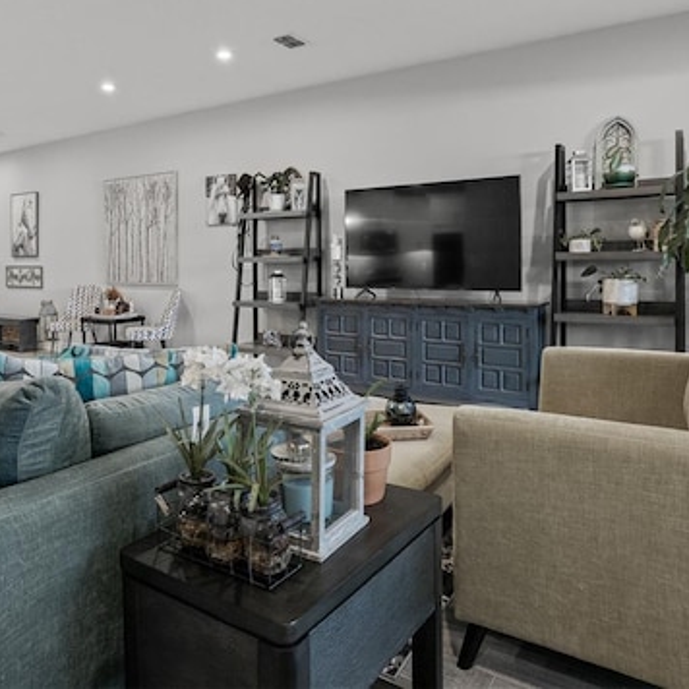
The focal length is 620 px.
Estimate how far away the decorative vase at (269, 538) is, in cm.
109.9
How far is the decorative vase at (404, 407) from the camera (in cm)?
265.8
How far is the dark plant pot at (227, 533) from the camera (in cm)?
114.2
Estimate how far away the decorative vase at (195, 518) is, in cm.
120.6
